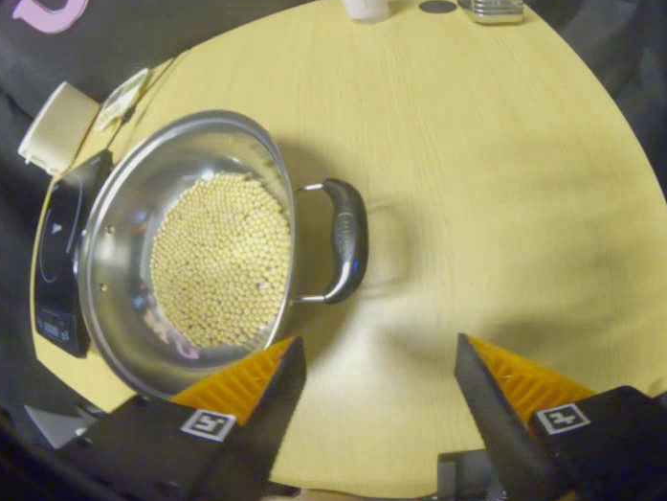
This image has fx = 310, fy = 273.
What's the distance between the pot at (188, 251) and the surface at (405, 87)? roughly 0.295m
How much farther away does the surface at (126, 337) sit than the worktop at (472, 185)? roughly 0.045m
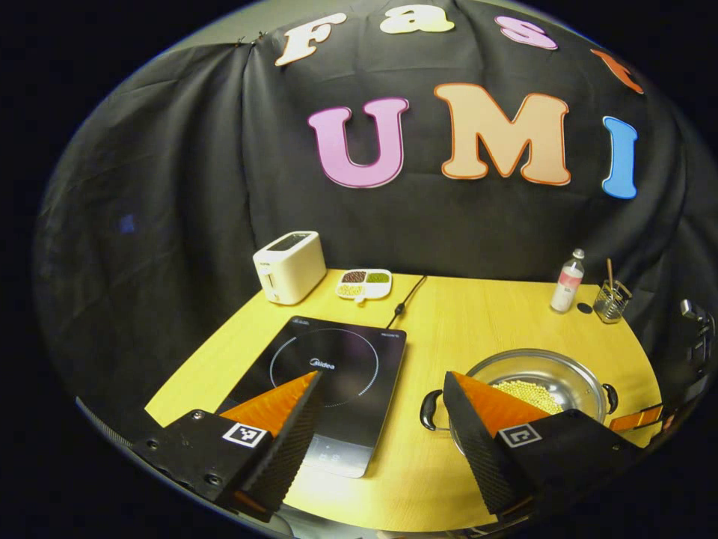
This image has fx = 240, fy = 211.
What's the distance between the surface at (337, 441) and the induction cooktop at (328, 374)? roughly 0.135m
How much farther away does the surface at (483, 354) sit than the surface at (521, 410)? roughly 0.322m
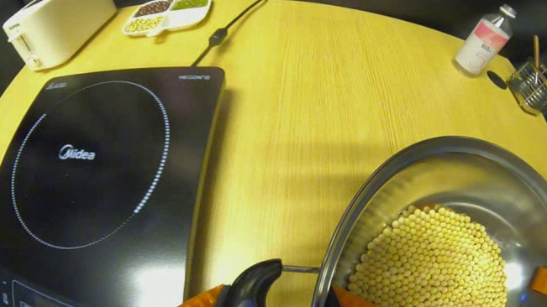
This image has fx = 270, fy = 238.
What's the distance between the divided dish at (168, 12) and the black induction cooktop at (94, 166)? roughly 0.364m
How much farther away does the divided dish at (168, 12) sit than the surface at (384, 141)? roughly 0.111m
